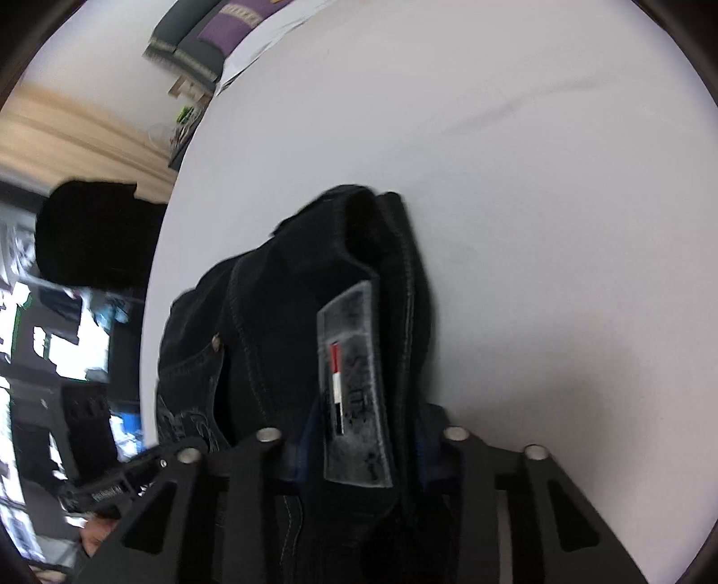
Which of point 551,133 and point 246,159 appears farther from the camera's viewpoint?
point 246,159

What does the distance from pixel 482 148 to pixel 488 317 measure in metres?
0.118

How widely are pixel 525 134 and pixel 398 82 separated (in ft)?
0.527

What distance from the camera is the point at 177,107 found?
127.8 cm

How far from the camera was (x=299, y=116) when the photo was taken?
311mm

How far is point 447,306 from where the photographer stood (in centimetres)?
15.2

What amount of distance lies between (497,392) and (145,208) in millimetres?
1680

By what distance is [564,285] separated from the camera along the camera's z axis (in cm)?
11.7

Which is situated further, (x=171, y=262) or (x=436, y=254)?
(x=171, y=262)

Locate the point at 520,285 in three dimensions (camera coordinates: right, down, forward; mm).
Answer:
(86, -13, 131)

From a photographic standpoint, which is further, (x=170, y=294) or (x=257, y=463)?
(x=170, y=294)

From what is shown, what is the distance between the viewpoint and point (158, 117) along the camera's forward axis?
127.2cm

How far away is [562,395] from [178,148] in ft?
6.963

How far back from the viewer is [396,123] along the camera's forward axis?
0.680 feet

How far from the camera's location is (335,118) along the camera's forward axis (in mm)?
260

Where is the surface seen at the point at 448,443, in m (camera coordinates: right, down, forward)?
(0.027, 0.040, 0.074)

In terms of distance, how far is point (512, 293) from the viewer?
133 mm

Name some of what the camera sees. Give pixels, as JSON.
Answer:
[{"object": "dark chair", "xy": [90, 232]}, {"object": "pants", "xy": [287, 314]}]
